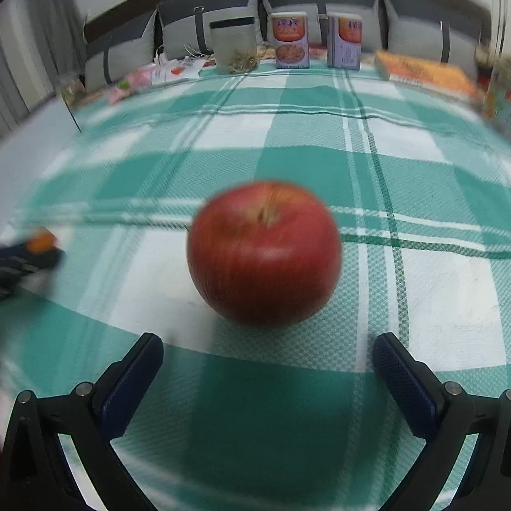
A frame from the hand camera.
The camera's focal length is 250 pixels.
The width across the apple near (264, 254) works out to 6.0 centimetres.
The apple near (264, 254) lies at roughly 8.2 centimetres from the camera.
